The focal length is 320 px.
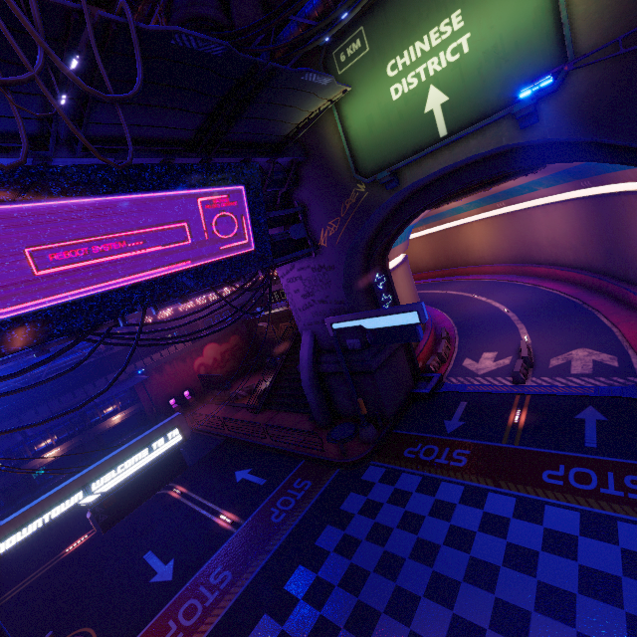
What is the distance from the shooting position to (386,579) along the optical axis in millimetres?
10492

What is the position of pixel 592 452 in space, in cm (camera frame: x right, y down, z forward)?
(1066, 520, 1238)

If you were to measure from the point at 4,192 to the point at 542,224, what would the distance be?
40258 mm

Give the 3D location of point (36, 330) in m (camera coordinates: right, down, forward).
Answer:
(-7.52, 0.33, 8.48)

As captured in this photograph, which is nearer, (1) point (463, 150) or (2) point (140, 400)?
(1) point (463, 150)

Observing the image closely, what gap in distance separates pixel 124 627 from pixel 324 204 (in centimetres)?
1969

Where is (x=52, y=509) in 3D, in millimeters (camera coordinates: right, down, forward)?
(-6407, 4586, 7664)

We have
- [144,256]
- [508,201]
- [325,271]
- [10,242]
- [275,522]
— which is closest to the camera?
[10,242]

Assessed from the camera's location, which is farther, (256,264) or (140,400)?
(140,400)

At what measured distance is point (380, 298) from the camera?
1986cm

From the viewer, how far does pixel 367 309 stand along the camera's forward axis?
754 inches

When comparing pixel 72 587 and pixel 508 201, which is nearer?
pixel 72 587

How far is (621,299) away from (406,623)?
85.2 feet

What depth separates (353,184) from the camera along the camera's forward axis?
1506 centimetres

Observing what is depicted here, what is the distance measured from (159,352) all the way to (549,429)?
106ft

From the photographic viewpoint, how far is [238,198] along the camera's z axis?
504 inches

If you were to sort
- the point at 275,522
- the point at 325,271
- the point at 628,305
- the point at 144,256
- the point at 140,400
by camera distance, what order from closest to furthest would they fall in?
the point at 144,256 → the point at 275,522 → the point at 325,271 → the point at 628,305 → the point at 140,400

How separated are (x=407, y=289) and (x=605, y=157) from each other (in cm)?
1488

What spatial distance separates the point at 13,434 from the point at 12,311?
22878 mm

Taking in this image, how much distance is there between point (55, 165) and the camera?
8234 mm

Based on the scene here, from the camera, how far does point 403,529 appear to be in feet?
39.4

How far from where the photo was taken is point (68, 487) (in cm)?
789

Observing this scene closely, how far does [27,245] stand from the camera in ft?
26.5
